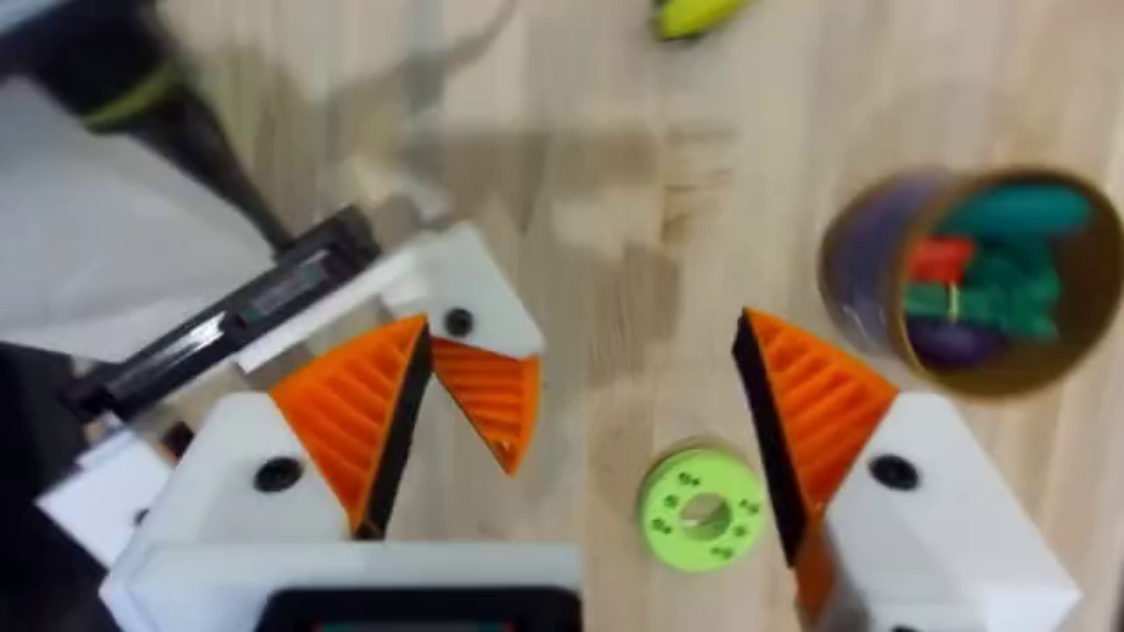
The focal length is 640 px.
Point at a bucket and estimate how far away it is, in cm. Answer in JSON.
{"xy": [896, 213], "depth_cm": 37.0}
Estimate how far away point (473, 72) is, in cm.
37.2
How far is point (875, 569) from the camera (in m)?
0.105
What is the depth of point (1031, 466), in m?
0.505
